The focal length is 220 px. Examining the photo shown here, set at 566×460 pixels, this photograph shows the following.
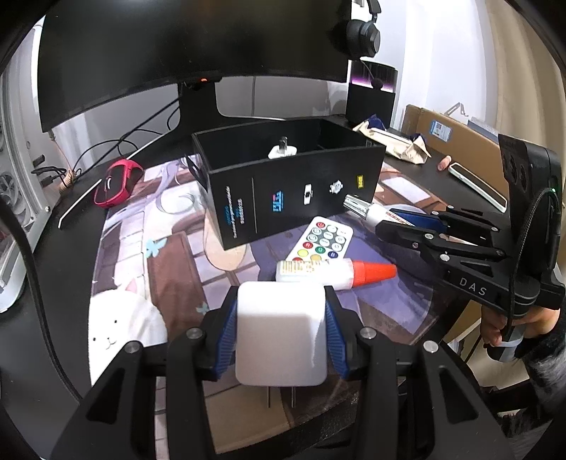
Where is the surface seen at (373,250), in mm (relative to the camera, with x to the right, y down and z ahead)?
(82, 14, 182)

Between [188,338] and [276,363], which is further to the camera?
[276,363]

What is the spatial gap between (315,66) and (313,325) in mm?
444

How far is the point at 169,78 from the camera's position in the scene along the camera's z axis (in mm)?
237

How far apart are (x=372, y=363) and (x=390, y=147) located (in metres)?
0.429

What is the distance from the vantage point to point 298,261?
0.457 ft

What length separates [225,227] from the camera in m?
0.163

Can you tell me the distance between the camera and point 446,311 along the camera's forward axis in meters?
0.132

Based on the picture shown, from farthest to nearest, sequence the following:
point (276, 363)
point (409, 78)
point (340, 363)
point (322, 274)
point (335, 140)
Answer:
1. point (409, 78)
2. point (335, 140)
3. point (322, 274)
4. point (276, 363)
5. point (340, 363)

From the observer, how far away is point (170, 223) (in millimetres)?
206

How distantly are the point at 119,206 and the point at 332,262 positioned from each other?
0.274 metres

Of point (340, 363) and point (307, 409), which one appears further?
point (307, 409)

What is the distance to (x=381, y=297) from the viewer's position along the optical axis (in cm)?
14.6

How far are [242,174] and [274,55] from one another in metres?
0.310

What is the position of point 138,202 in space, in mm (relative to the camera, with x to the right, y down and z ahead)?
(-186, -43, 236)

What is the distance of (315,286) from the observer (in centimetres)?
10.7

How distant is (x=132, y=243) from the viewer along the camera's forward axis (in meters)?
0.182
